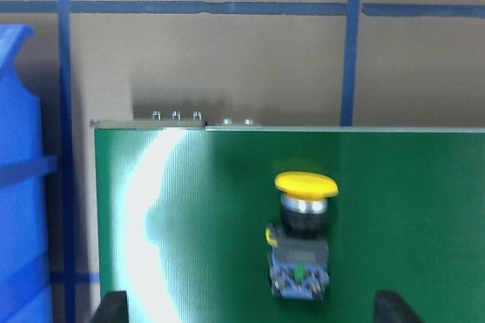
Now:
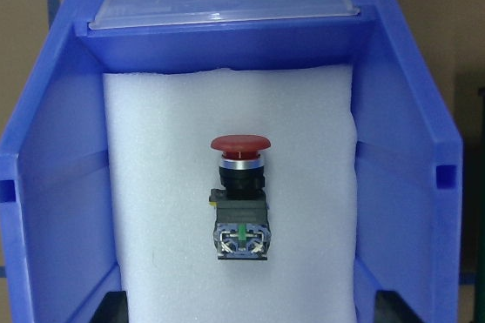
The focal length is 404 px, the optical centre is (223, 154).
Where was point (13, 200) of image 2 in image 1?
out of view
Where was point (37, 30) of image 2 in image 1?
out of view
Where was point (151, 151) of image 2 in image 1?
out of view
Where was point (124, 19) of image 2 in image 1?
out of view
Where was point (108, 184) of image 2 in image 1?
out of view
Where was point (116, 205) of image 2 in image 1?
out of view
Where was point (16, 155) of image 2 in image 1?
out of view
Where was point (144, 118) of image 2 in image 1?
out of view
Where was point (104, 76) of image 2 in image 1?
out of view
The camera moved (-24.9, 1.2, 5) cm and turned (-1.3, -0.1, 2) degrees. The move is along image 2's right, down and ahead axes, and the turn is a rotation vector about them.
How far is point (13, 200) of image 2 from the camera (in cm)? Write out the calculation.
Same point in image 1: out of view, so can't triangulate
Estimated depth ≈ 18.1 cm
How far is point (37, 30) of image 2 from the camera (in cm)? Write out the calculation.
Same point in image 1: out of view, so can't triangulate
Estimated depth ≈ 30.6 cm
